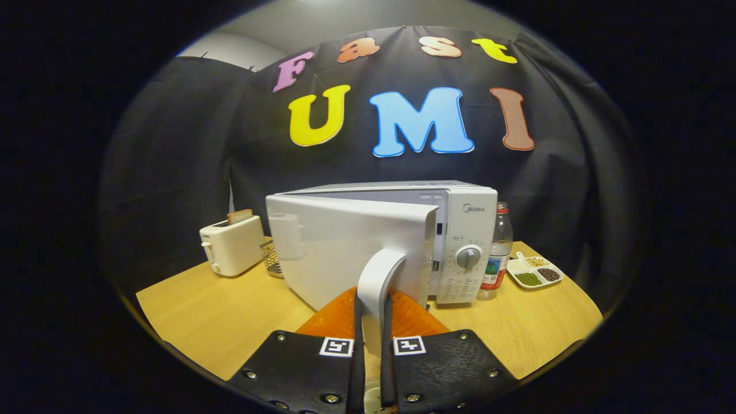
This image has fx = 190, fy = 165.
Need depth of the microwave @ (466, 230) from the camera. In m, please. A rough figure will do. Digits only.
0.25

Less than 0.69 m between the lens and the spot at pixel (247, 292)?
Yes

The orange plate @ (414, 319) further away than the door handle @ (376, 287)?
No

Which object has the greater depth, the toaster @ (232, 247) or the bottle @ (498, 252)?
toaster

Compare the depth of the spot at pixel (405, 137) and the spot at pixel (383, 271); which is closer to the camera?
spot at pixel (383, 271)

